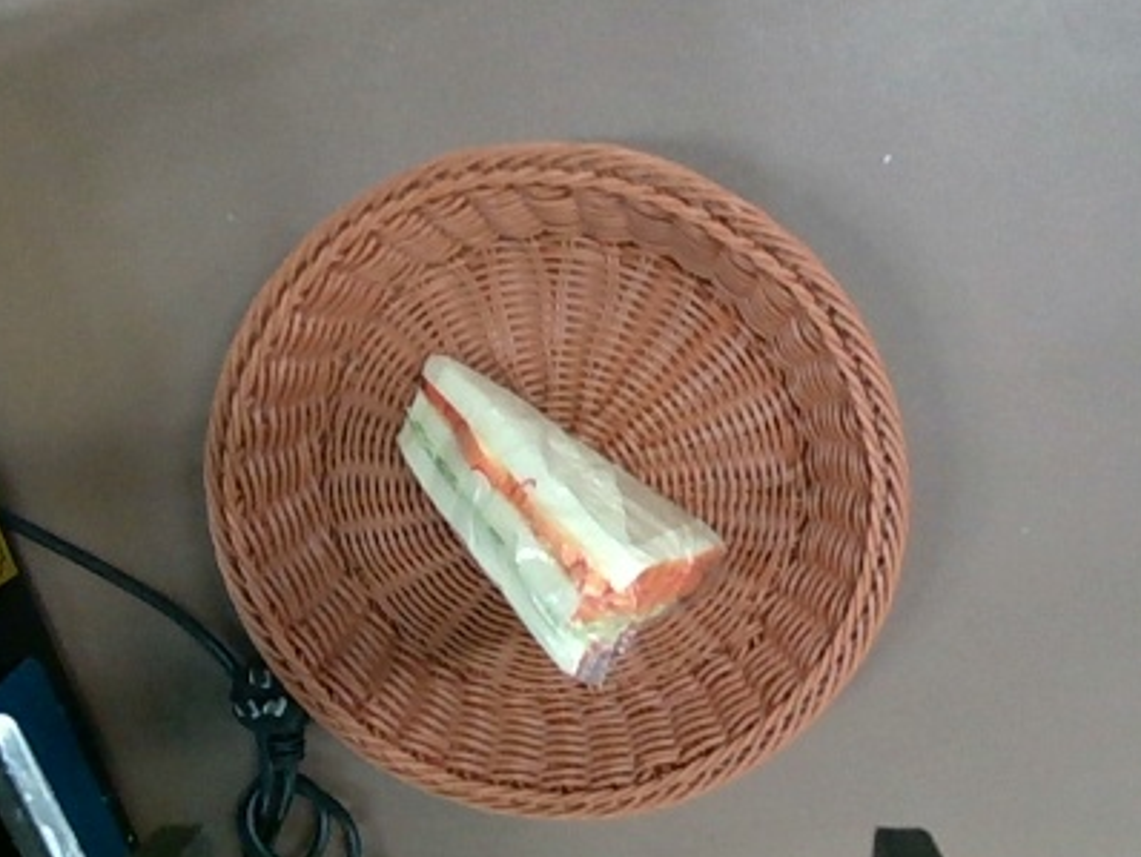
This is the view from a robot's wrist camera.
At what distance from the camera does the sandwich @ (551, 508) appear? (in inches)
The camera is 16.3 inches from the sandwich @ (551, 508).
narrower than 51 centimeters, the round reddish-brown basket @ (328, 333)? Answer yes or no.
yes
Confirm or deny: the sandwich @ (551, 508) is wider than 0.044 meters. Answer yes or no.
yes
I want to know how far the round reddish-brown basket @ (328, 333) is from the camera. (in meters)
Looks like 0.472 meters.
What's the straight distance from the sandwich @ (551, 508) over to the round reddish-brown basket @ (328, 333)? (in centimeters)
Roughly 13.6 centimeters in a straight line.
